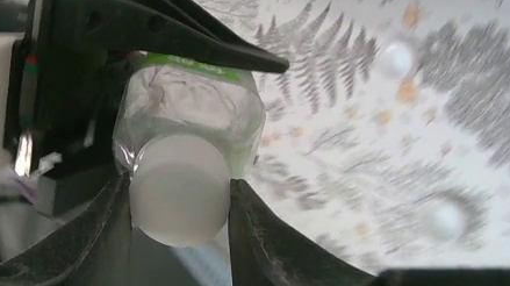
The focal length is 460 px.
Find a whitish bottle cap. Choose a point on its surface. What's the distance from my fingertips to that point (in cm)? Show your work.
Where the fingertips would meet: at (182, 185), depth ≈ 14.9 cm
Whitish bottle cap: at (179, 191), depth ≈ 13.6 cm
Ahead = object depth − fingertip depth = 13.6 − 14.9 = -1.3 cm
Right of the fingertips ≈ -0.1 cm
Down from the fingertips ≈ 0.0 cm
Distance = √(ahead² + right² + down²) = √((-1.3)² + (-0.1)² + 0.0²) = 1.3 cm
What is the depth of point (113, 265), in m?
0.102
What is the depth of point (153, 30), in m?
0.197
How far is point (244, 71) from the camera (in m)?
0.223
